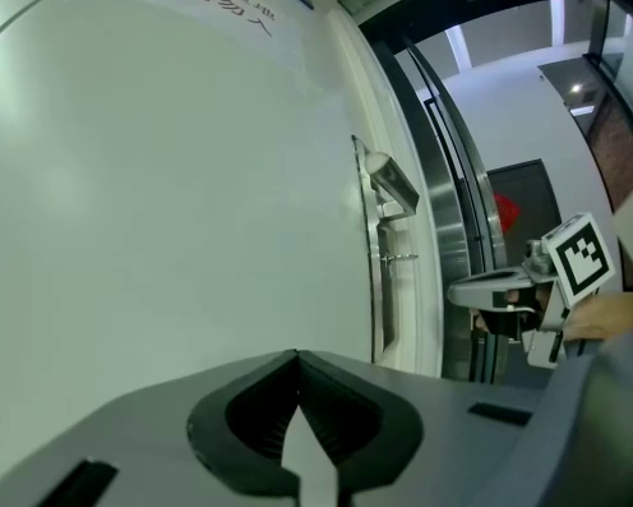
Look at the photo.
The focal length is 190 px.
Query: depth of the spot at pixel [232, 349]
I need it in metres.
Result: The spot at pixel [232, 349] sits about 0.108 metres away.
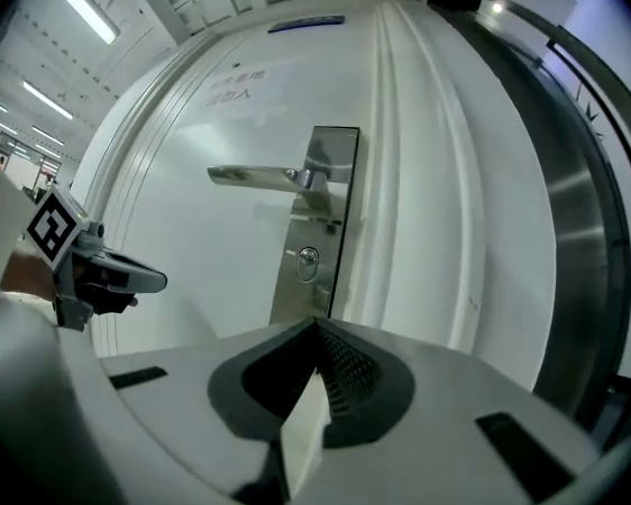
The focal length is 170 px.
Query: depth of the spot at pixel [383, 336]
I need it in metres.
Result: The spot at pixel [383, 336] sits about 0.085 metres away.
